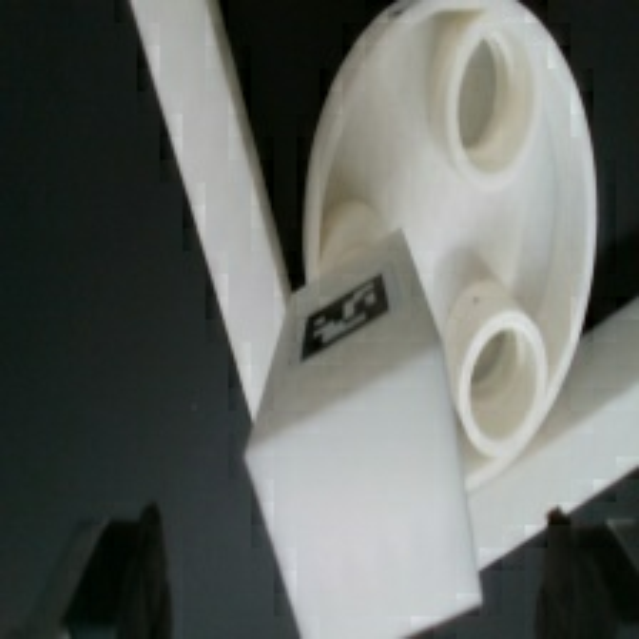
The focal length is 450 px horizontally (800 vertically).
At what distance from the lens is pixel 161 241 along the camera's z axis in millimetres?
174

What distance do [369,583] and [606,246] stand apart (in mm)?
160

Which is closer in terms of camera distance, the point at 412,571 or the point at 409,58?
the point at 412,571

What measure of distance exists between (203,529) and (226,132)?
10.7cm

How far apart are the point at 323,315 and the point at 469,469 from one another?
0.094 metres

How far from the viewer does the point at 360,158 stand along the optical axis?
0.161 meters

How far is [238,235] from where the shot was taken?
0.145m

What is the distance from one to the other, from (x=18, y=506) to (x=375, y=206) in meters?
0.164

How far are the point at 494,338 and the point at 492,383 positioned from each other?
0.011 metres

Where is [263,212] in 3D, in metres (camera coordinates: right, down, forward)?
(-0.020, -0.019, 0.149)

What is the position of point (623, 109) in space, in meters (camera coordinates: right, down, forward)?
(0.119, -0.046, 0.180)

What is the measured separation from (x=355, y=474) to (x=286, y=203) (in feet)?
0.351

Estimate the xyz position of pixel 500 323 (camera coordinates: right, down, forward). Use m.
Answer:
(0.062, 0.002, 0.159)

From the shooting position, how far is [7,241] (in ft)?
0.555

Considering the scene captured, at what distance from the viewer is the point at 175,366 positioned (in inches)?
7.27

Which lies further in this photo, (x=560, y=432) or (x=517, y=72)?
(x=560, y=432)

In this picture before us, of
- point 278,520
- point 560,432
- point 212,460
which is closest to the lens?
point 278,520

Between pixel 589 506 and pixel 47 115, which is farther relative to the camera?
pixel 589 506

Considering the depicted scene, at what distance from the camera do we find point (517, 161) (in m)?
0.147

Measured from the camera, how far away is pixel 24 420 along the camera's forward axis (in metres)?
0.183

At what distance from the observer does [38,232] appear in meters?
0.170

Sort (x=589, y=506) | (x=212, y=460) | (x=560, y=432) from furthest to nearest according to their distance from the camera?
1. (x=589, y=506)
2. (x=212, y=460)
3. (x=560, y=432)

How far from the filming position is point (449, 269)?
174mm
